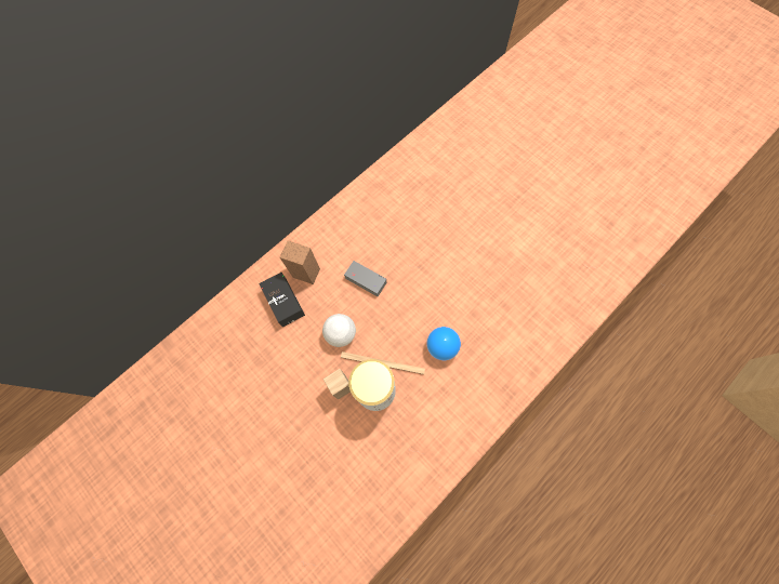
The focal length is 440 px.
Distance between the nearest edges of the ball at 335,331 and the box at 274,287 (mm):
47mm
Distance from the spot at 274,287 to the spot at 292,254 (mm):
83mm
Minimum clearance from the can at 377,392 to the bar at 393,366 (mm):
10mm
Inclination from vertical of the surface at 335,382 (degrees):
90°
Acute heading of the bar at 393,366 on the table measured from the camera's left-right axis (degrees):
12°
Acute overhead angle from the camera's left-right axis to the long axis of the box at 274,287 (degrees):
60°
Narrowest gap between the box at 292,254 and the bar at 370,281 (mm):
51mm
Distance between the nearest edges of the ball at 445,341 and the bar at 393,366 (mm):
26mm
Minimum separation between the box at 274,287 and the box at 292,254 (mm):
11mm
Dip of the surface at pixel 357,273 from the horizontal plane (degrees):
1°
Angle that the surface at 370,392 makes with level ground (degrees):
0°
